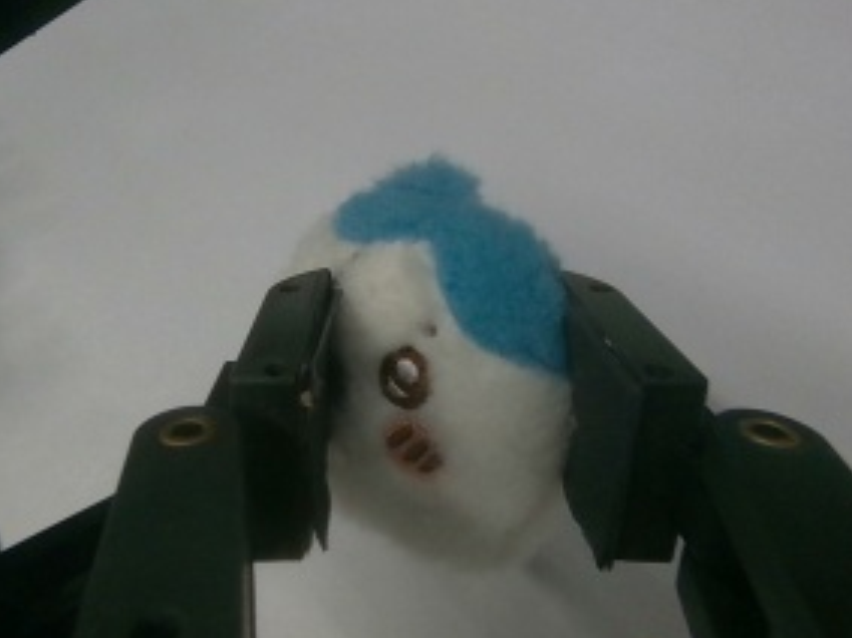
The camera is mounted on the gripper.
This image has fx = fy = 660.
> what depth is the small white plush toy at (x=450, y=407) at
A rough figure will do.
Around 9 centimetres.
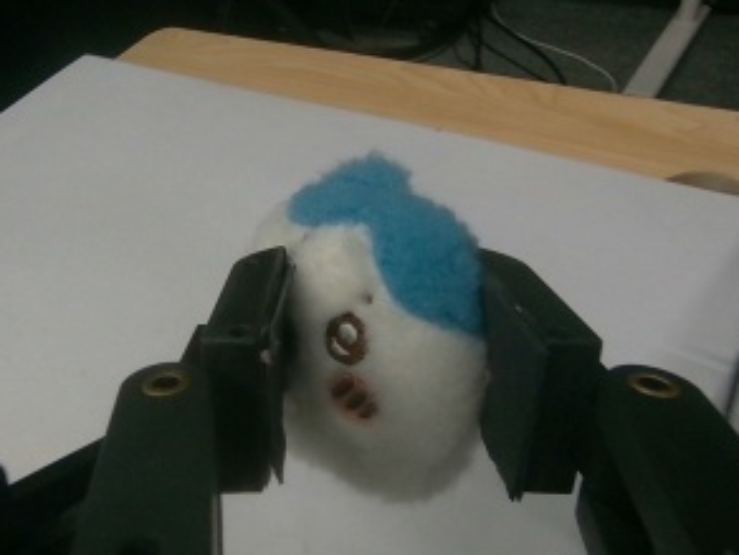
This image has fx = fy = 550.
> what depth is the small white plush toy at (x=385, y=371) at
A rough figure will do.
Around 9 centimetres.
